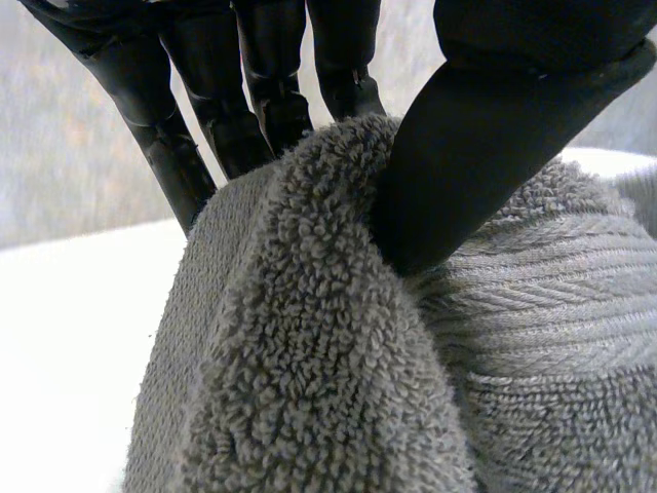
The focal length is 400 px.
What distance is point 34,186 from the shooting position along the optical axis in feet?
1.80

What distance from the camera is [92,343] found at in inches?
14.24

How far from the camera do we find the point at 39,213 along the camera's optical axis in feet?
1.84

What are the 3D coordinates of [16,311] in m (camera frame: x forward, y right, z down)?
(0.416, -0.326, 0.065)

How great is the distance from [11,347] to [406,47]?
0.68 metres

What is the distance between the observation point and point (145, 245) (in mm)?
545

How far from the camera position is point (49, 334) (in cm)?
37.8

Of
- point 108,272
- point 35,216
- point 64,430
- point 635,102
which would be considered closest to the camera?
point 64,430

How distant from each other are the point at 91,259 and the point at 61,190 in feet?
0.42

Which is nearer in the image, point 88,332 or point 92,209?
point 88,332

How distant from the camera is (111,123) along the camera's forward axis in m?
0.56

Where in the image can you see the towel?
(339, 359)

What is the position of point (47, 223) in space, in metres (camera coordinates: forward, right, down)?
(0.570, -0.402, -0.038)

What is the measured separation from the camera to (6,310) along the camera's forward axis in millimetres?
420

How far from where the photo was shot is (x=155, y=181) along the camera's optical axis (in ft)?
1.98

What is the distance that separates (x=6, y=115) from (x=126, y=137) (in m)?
0.14

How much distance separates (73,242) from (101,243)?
0.146 ft

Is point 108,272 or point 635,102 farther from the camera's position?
point 635,102
